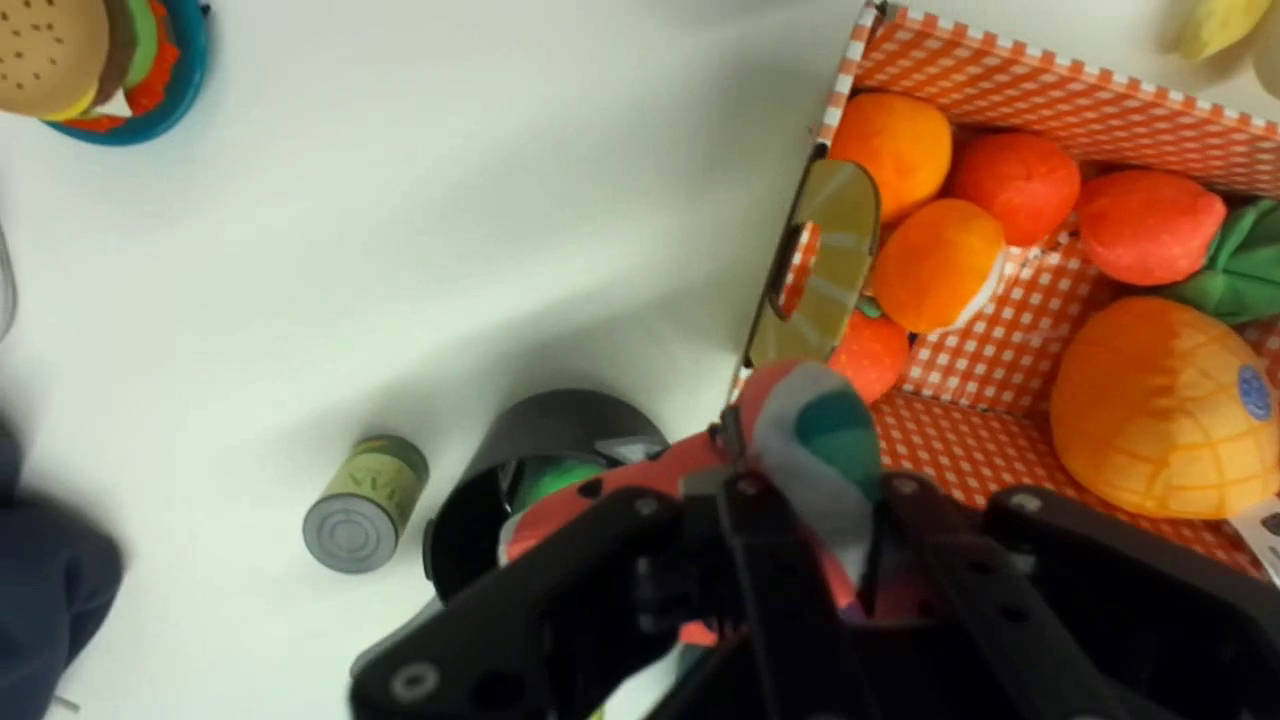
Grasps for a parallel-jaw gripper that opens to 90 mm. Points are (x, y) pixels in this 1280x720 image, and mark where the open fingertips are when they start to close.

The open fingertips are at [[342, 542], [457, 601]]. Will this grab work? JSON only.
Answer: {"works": false, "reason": "finger_hits_object"}

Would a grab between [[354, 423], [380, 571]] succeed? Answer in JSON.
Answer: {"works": true}

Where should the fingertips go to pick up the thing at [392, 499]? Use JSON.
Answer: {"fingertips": [[310, 470], [429, 529]]}

